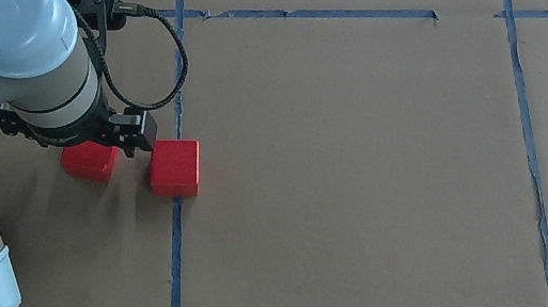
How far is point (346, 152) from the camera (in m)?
0.836
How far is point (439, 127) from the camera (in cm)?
85.3
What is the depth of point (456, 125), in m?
0.852
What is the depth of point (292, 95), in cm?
86.2
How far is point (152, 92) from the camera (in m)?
0.860
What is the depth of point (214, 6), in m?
0.899
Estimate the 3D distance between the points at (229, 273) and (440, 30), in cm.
38.7
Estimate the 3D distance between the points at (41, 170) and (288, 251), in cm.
28.5
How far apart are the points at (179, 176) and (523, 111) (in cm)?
40.7
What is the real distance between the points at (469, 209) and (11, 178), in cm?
50.4
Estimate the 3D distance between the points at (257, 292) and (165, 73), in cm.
26.9
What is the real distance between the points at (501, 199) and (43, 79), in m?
0.548
